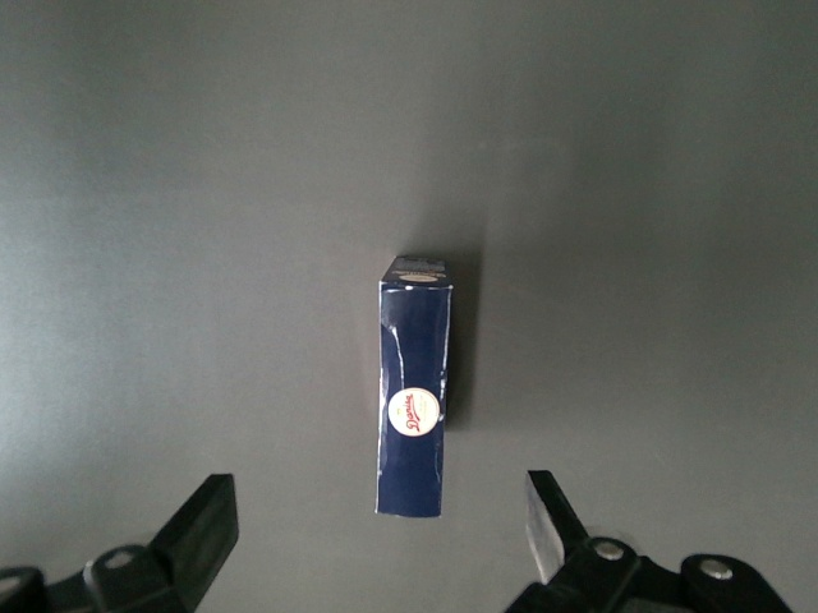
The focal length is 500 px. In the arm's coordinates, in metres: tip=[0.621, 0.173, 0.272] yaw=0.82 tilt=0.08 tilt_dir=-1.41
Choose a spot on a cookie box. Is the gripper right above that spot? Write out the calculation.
Cookie box: at (412, 397)
Going straight down, the gripper lands at: (399, 358)
Error right in the image ≈ 0.008 m
Error up in the image ≈ -0.023 m
Image right, in the arm's axes = (cos(yaw), sin(yaw)) = (cos(0.82), sin(0.82)) = (0.682, 0.731)
Image up, in the arm's axes = (-sin(yaw), cos(yaw)) = (-0.731, 0.682)
Move = error right × image right + error up × image up = 0.008 × (0.682, 0.731) + (-0.023) × (-0.731, 0.682) = (0.022, -0.010) m
New position = tip + move = (0.621, 0.173) + (0.022, -0.010) = (0.643, 0.163) m
Length of the move = √(0.022² + (-0.010)²) = 0.024 m
Lined up (within 0.02 m)? 0.024 ≥ 0.02, so no
